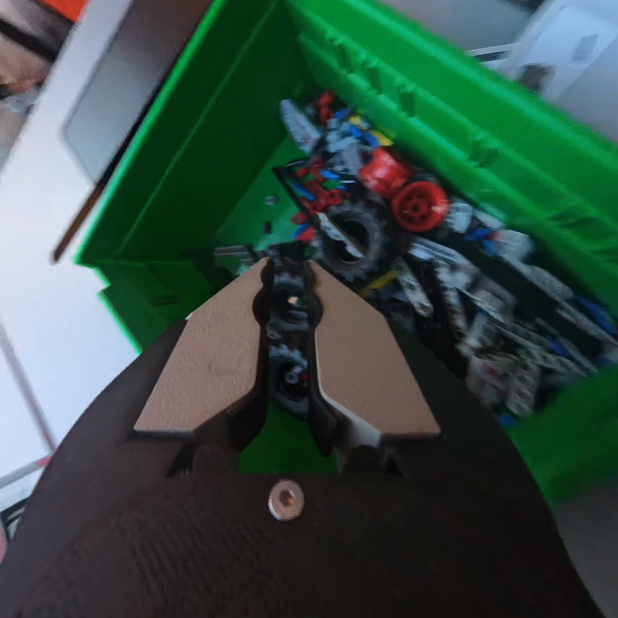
1. closest to cam between the surface at (390, 199) and the surface at (486, 84)?
The surface at (486, 84)
2. Depth-wise, the surface at (337, 359) or the surface at (249, 101): which comes first?
The surface at (337, 359)
3. How far from the camera would you say the surface at (67, 68) is?
32.2 cm
4. depth check: the surface at (616, 341) vs the surface at (137, 219), which is farther
The surface at (137, 219)
5. Now find how far the surface at (67, 68) is from the surface at (616, 341).
56.6 cm
6. How far is the surface at (137, 219) located from the surface at (249, 101)?
11.5 cm
7. Estimate how far the surface at (486, 84) lies from the surface at (337, 359) in the physical scene.
11.4 cm
